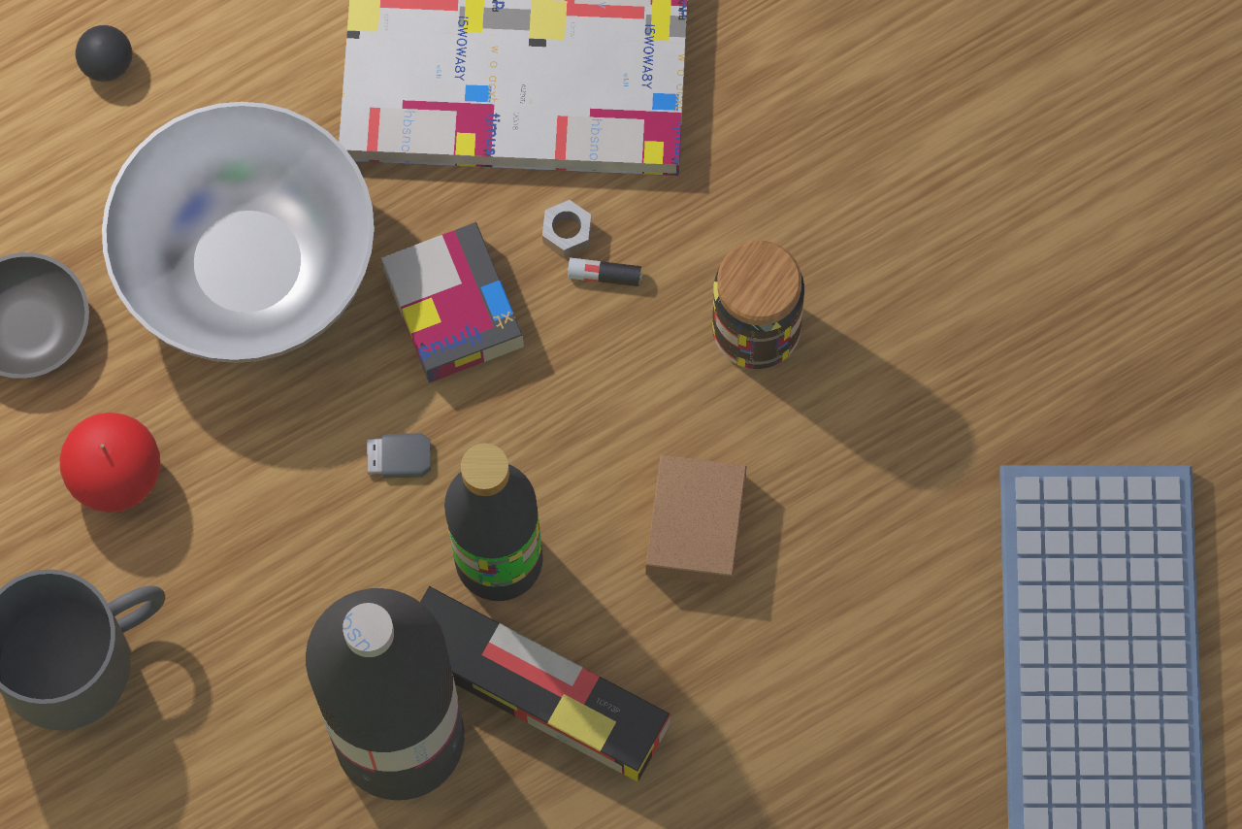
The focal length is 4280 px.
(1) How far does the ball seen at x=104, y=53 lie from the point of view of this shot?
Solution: Around 2.98 metres
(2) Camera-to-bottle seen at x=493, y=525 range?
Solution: Around 2.75 metres
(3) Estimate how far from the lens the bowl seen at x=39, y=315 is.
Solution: Around 2.96 metres
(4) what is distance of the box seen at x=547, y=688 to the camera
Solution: Around 2.85 metres
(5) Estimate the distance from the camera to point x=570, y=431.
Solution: Around 2.94 metres
